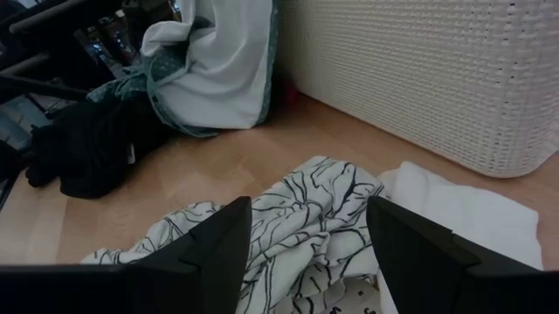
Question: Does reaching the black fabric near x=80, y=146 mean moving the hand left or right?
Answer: left

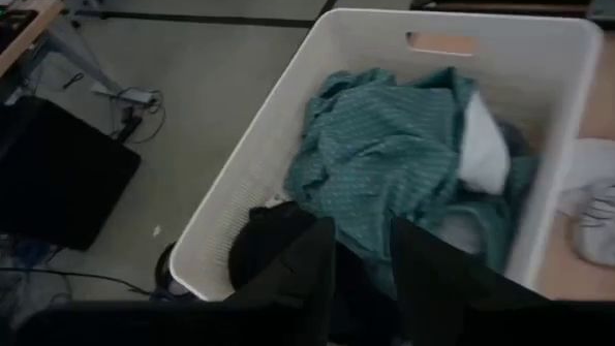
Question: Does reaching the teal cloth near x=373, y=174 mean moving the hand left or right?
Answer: right

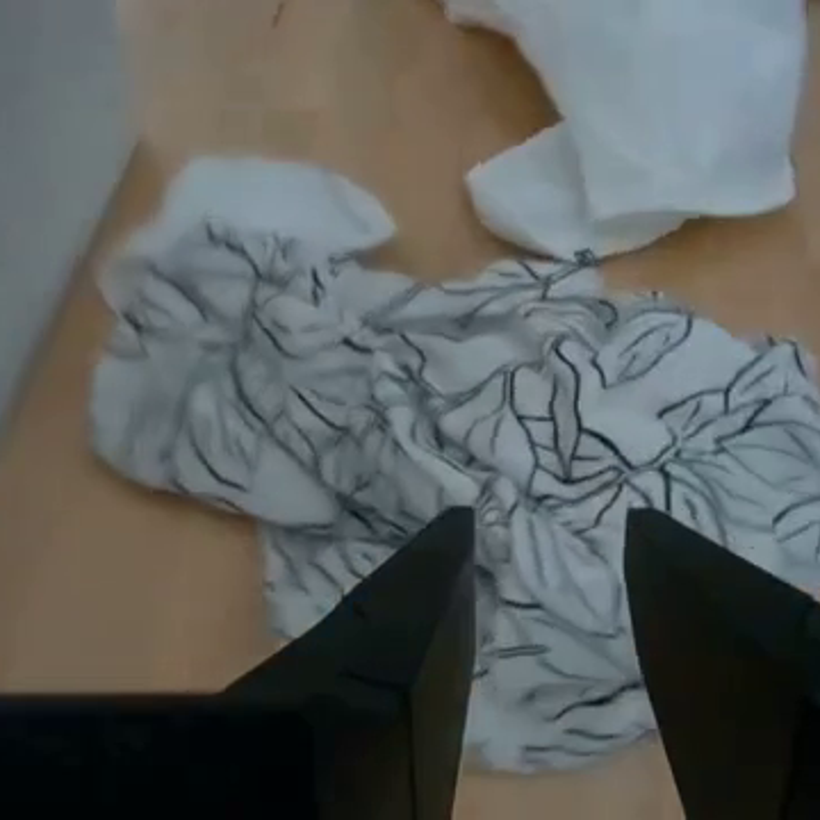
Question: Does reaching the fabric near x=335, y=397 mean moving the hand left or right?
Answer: left

